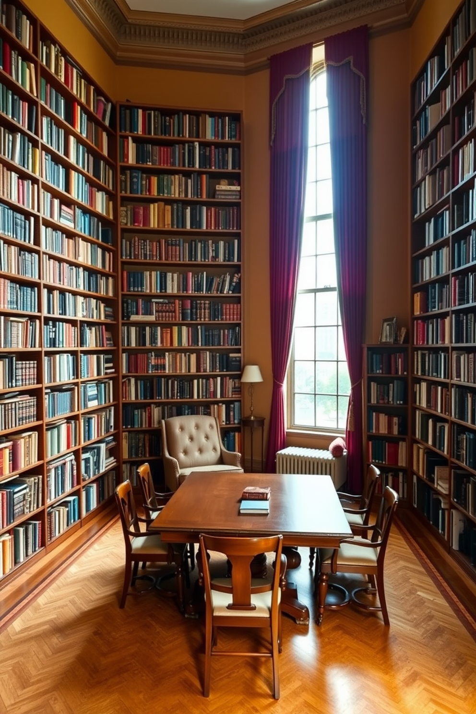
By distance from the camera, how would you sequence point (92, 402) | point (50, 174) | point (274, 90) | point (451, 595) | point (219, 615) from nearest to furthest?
point (219, 615), point (451, 595), point (50, 174), point (92, 402), point (274, 90)

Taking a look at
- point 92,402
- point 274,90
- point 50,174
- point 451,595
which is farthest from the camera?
point 274,90

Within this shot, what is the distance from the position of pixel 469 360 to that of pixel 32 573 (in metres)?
3.60

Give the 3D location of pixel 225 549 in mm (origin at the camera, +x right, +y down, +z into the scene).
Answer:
(-58, 908, 2117)

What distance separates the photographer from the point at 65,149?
4.09 m

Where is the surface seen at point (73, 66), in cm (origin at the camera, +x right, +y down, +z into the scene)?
(-155, -274, 424)

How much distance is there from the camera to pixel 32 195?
3559mm

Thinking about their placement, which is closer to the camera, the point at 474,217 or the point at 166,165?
the point at 474,217

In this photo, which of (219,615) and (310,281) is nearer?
(219,615)

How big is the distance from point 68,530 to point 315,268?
12.8 ft

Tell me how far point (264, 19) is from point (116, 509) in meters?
5.78

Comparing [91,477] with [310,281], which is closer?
[91,477]

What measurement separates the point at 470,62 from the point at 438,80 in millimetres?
640

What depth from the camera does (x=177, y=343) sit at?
534 centimetres

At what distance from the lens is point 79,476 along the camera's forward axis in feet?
13.9

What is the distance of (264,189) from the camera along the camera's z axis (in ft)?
18.3

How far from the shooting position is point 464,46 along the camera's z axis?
10.6ft

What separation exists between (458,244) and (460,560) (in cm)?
241

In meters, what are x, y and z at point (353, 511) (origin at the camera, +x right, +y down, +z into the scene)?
(0.85, 1.13, 3.28)

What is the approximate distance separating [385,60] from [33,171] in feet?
12.8

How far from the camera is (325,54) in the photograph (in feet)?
16.7

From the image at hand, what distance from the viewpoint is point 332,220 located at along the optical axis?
5363mm

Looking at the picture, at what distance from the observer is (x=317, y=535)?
97.8 inches
